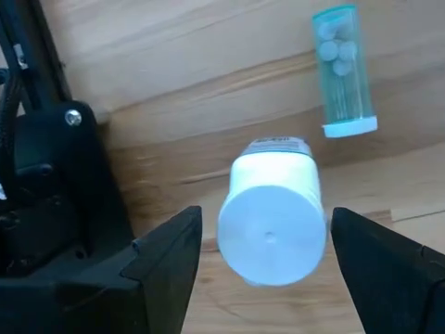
[INFO] the white-capped bottle at [272, 223] side-to-side offset: left 2 mm
